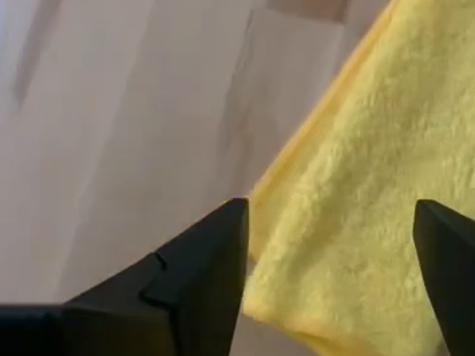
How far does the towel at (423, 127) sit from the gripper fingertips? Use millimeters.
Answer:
The towel at (423, 127) is 82 mm away.
